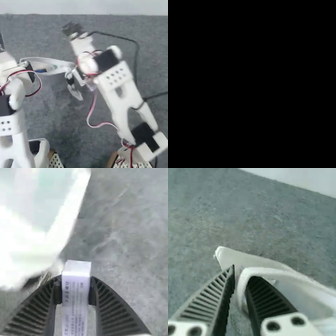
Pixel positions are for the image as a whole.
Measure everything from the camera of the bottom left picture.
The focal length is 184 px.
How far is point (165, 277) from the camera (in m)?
0.282
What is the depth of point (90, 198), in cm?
27.6
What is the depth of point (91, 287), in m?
0.123
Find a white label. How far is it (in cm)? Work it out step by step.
Position in the image: (75, 296)
Edges: (62, 304), (87, 305)
Size in pixels = √((87 − 62)² + (305 − 304)²) = 25 px
Physical size ≈ 1.7 cm
Distance = focal length × physical size ÷ size in pixels = 184 × 1.7 ÷ 25 = 12.5 cm
